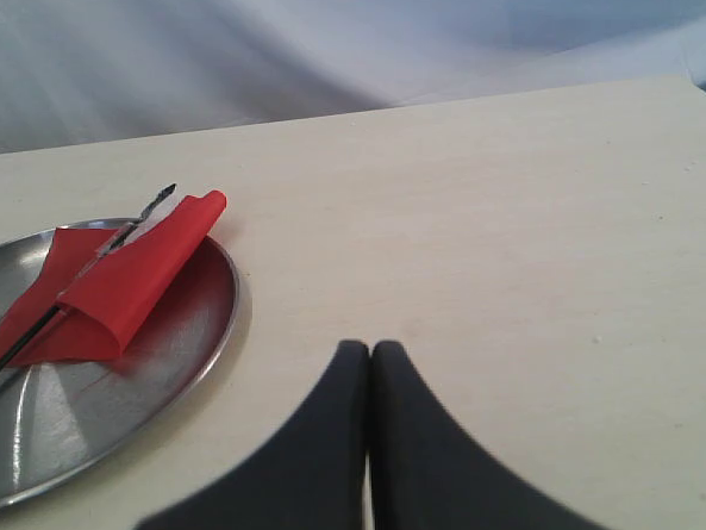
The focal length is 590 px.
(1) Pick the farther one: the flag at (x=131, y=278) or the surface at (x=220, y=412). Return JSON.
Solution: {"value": "flag at (x=131, y=278)"}
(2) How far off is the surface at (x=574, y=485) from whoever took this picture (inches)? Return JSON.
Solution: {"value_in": 10.4}
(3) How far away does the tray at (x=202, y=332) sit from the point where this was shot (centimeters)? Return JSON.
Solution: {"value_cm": 36.2}
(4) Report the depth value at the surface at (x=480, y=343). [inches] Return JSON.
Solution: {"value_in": 13.2}
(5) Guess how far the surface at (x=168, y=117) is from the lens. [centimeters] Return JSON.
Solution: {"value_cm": 69.8}
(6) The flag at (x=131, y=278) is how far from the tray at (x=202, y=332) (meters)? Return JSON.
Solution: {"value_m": 0.059}
